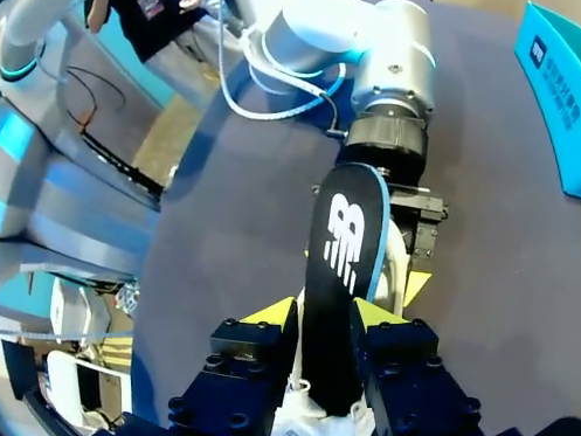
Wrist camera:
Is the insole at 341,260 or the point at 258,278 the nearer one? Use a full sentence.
Comparing the insole at 341,260 and the point at 258,278, the smaller distance from the camera belongs to the insole at 341,260.
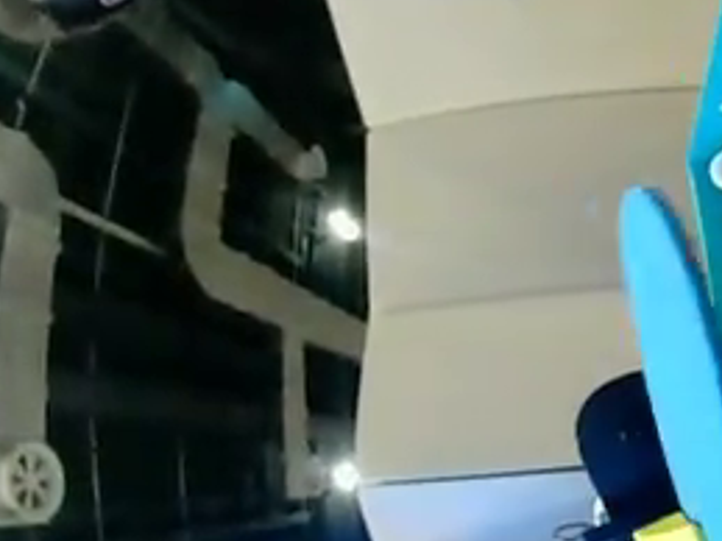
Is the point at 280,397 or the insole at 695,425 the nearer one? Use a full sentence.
Comparing the point at 280,397 and the insole at 695,425, the smaller distance from the camera belongs to the insole at 695,425.
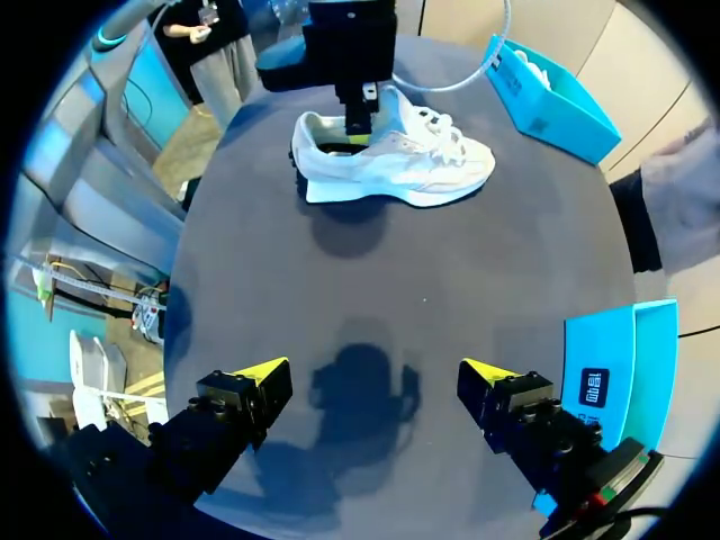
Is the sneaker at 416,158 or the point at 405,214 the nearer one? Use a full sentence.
Comparing the sneaker at 416,158 and the point at 405,214, the smaller distance from the camera belongs to the sneaker at 416,158.
